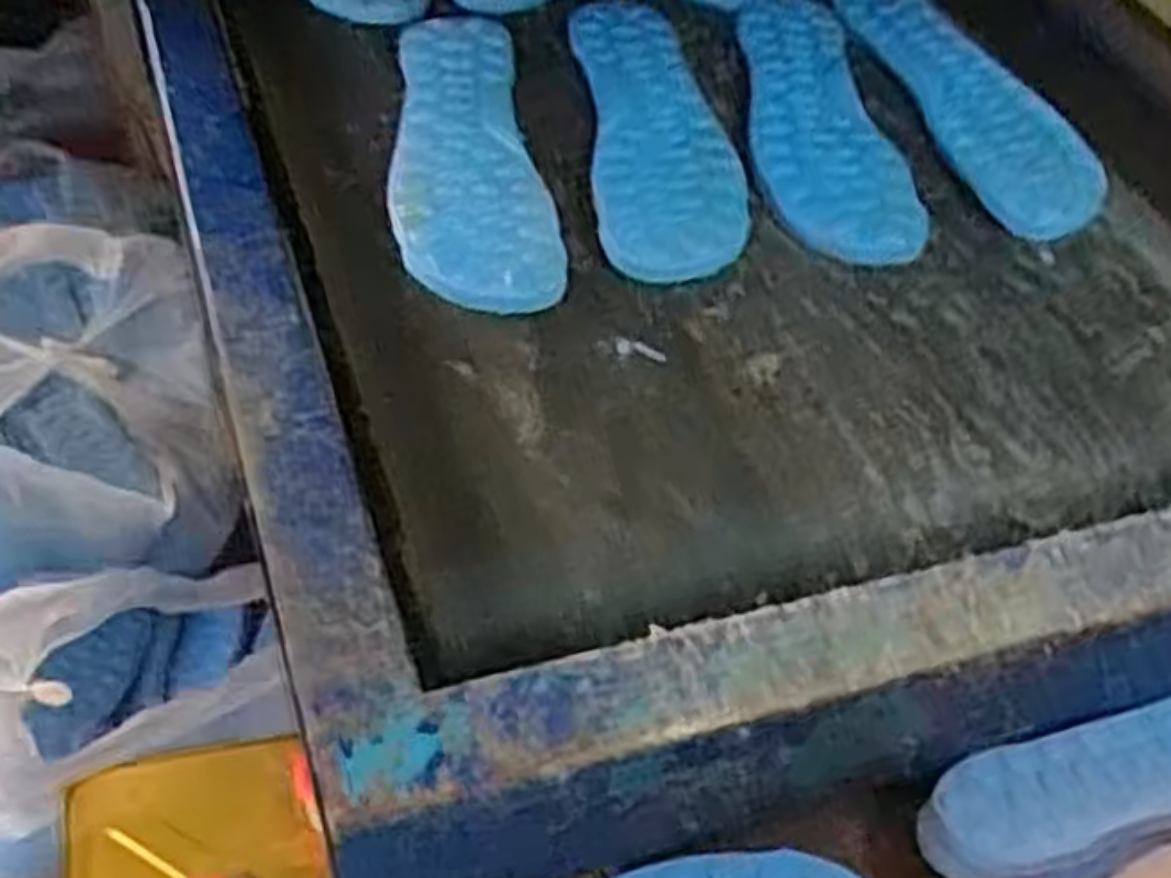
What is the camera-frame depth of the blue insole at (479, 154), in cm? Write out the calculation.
Edge pixels: (422, 20), (502, 316)
Physical size across the view ≈ 16.0 cm
Size in pixels = sqrt((502 - 422)^2 + (316 - 20)^2) = 307 px
Focal length ≈ 1250 px
Depth = focal length * physical size / size in pixels = 1250 * 16.0 / 307 = 65.1 cm
